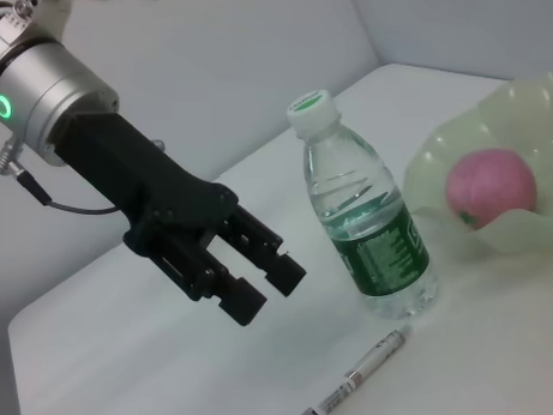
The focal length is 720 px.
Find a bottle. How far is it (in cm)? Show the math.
Location: (365, 221)
Endpoints: (301, 98), (417, 313)
Size in pixels = √((417 - 301)² + (313 - 98)²) = 244 px
Actual size ≈ 18.3 cm
Distance = focal length × actual size / size in pixels = 720 × 18.3 / 244 = 54.0 cm
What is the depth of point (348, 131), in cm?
49.6
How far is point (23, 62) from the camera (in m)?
0.444
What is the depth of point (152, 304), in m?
0.753
